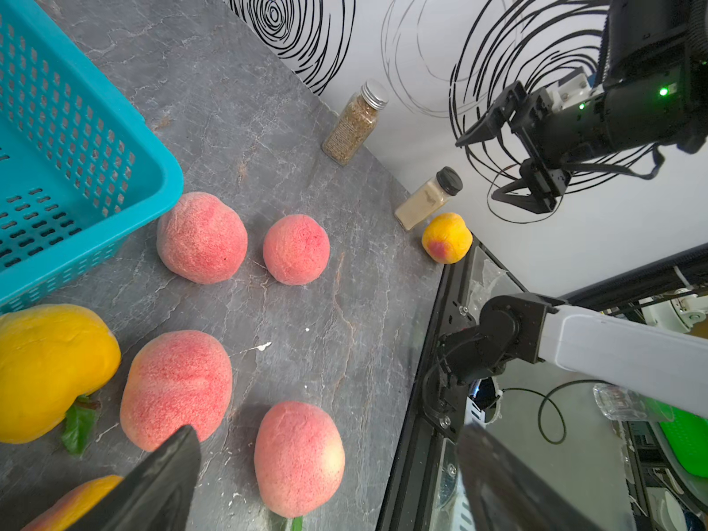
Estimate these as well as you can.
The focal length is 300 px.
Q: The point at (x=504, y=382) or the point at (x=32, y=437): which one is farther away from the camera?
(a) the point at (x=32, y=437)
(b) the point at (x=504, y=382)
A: (b)
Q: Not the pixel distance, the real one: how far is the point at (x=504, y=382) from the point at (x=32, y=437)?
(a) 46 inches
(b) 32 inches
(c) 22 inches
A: (c)
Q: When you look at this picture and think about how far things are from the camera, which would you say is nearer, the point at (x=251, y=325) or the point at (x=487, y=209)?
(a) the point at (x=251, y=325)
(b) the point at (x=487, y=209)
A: (a)
